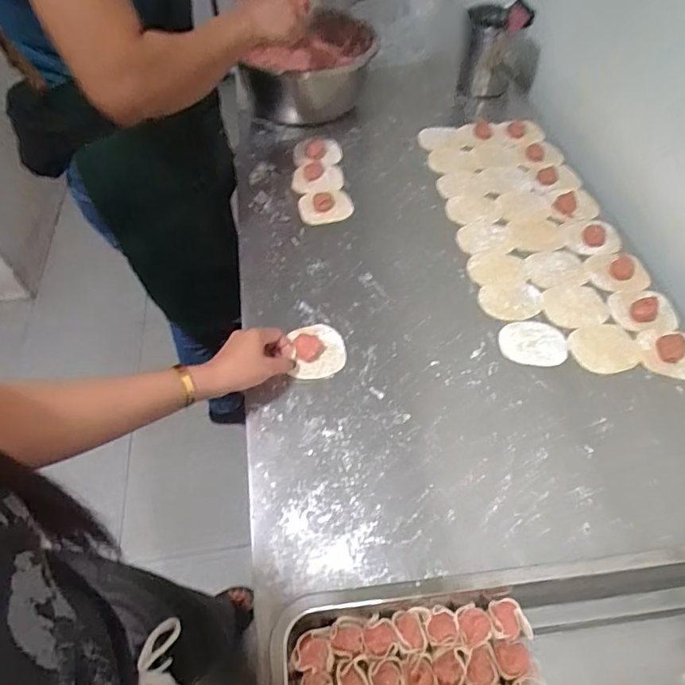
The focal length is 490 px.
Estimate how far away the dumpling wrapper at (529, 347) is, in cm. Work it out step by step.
Edge pixels: (498, 344), (567, 344)
Physical size ≈ 9.2 cm
Size in pixels = 567 - 498 = 69 px
Depth = focal length * physical size / size in pixels = 490 * 9.2 / 69 = 65.3 cm
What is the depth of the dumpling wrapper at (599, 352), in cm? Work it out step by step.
Edge pixels: (569, 349), (639, 349)
Physical size ≈ 9.1 cm
Size in pixels = 639 - 569 = 70 px
Depth = focal length * physical size / size in pixels = 490 * 9.1 / 70 = 63.7 cm
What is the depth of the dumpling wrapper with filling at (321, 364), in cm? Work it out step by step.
Edge pixels: (288, 337), (342, 337)
Physical size ≈ 7.0 cm
Size in pixels = 342 - 288 = 54 px
Depth = focal length * physical size / size in pixels = 490 * 7.0 / 54 = 63.5 cm
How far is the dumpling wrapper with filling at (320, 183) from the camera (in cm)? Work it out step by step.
Edge pixels: (291, 181), (343, 175)
Physical size ≈ 9.1 cm
Size in pixels = sqrt((343 - 291)^2 + (181 - 175)^2) = 52 px
Depth = focal length * physical size / size in pixels = 490 * 9.1 / 52 = 85.8 cm
